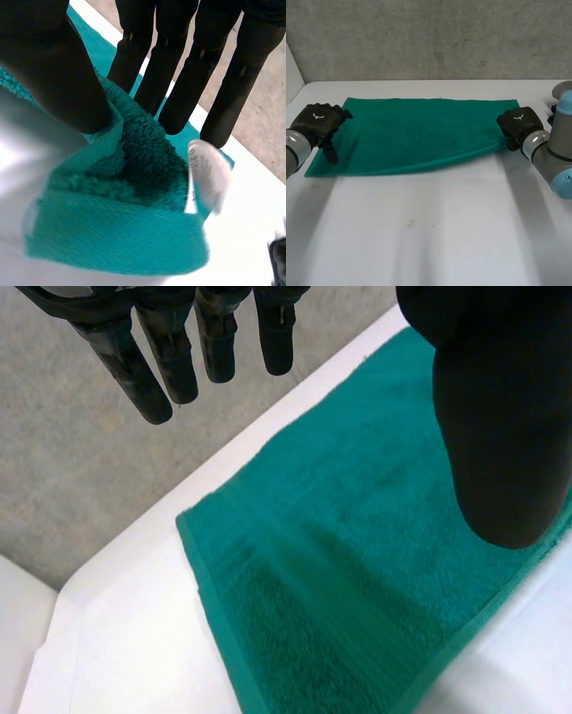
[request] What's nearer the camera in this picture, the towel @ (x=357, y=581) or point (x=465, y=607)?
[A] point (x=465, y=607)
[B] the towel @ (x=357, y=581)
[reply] [A] point (x=465, y=607)
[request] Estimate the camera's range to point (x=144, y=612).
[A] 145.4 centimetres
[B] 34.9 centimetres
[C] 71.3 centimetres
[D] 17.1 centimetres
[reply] [B] 34.9 centimetres
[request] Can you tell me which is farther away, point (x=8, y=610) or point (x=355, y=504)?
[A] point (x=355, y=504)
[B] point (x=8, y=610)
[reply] [B] point (x=8, y=610)
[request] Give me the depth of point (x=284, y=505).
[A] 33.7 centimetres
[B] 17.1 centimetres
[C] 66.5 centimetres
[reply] [A] 33.7 centimetres
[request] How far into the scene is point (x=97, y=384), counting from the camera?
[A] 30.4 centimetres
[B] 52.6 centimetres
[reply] [B] 52.6 centimetres
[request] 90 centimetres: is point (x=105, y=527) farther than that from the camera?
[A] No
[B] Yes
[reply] [A] No
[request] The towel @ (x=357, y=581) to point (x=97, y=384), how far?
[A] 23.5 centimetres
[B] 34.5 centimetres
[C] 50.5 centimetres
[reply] [C] 50.5 centimetres
